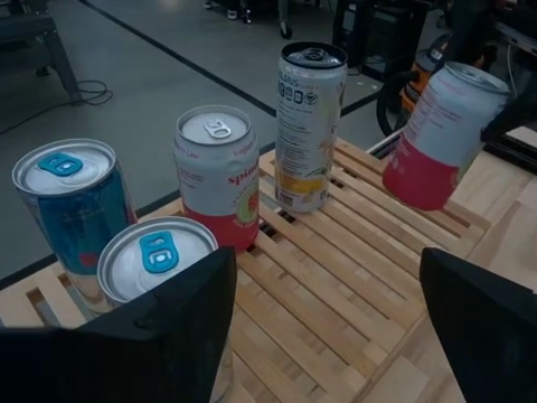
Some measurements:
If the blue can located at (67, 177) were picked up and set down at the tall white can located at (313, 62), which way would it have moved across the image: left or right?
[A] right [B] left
A
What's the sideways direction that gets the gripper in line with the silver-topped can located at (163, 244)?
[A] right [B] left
B
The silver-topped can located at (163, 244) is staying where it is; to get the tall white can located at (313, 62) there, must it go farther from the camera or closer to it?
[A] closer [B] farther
A
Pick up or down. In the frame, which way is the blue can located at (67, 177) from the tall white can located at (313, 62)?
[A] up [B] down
B
